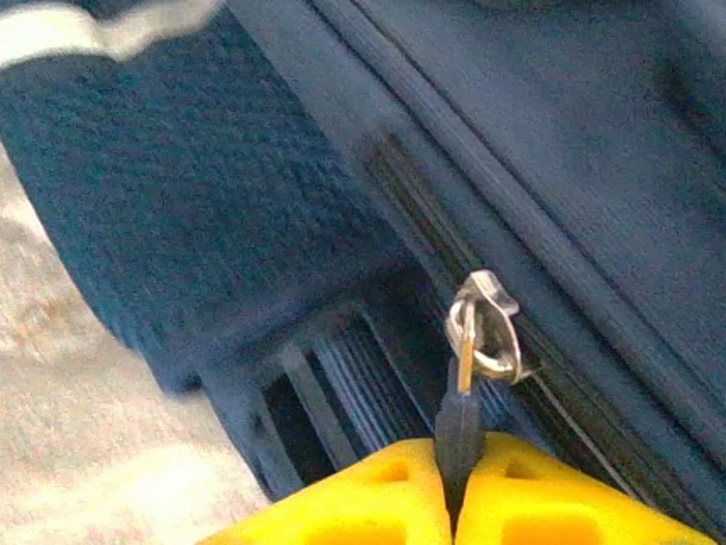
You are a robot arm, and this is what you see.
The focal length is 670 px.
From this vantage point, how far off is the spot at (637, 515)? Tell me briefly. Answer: From where the picture was taken, the spot at (637, 515) is about 6.8cm away.
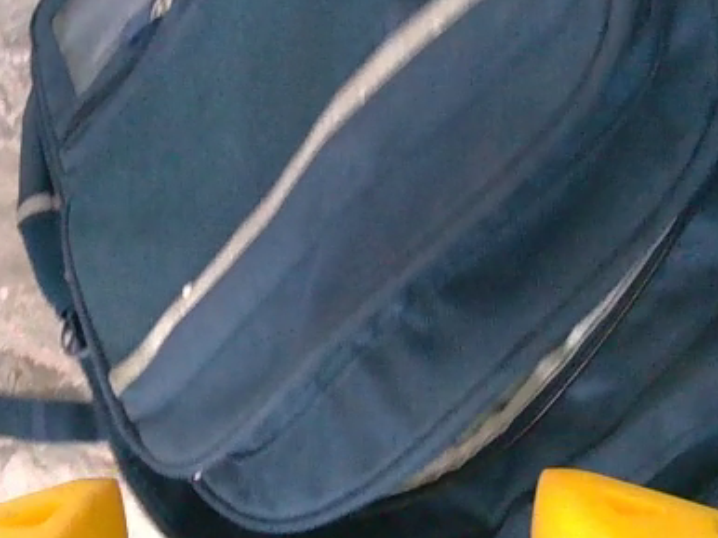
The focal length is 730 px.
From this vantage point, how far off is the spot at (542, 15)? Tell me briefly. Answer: From where the picture was taken, the spot at (542, 15) is about 19.5cm away.
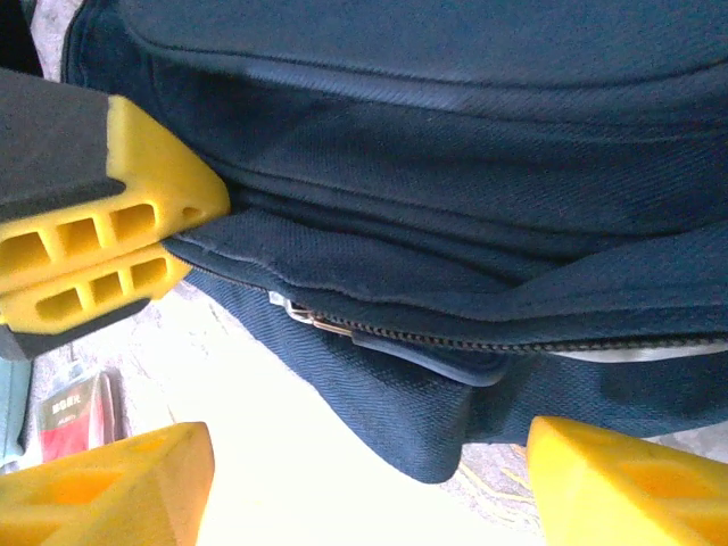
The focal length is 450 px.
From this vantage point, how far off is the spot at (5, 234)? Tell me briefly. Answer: From where the picture was taken, the spot at (5, 234) is about 8.7cm away.
